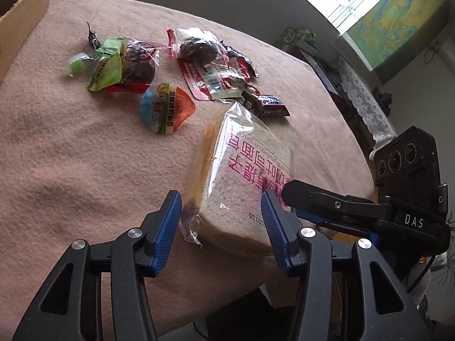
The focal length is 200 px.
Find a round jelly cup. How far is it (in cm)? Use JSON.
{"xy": [165, 108], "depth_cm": 15.3}
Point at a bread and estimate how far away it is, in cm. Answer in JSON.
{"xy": [241, 181], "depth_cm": 12.6}
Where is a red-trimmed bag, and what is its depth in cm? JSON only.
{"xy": [199, 58], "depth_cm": 23.0}
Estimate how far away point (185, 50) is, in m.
0.21
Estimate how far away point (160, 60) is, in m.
0.21
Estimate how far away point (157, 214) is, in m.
0.09
